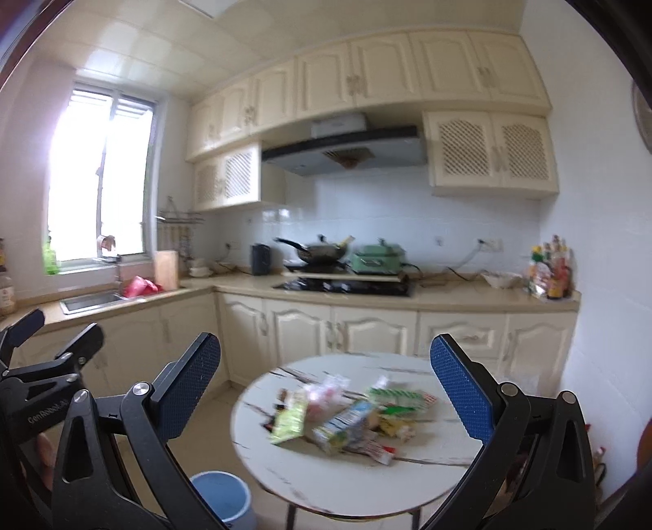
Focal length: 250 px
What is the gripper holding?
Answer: nothing
is the surface at column 331, row 255 more distant from the lens than the surface at column 192, row 106
(Y/N)
Answer: N.
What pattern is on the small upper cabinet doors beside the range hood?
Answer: a diamond lattice
Depth-wise, the beige counter located at column 469, row 302 or the surface at column 202, row 203: which comes first?
Answer: The beige counter located at column 469, row 302.
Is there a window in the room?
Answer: Yes, there is a bright window on the left wall.
Identify the one closer to the camera: the surface at column 188, row 303 or the surface at column 188, row 245.
Answer: The surface at column 188, row 303.
In this picture, how far from the camera is the surface at column 373, row 372? Round it. Say it as you would aloud.
Answer: Sixty-three centimetres.
